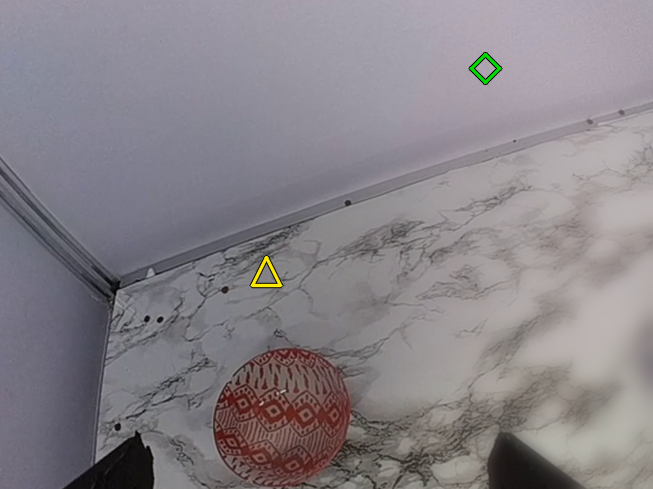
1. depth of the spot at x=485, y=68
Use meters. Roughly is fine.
The depth is 0.44 m.
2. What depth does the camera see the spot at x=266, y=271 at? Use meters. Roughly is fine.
I'd estimate 0.47 m.
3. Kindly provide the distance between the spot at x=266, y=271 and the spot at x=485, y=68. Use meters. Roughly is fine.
0.37 m or so.
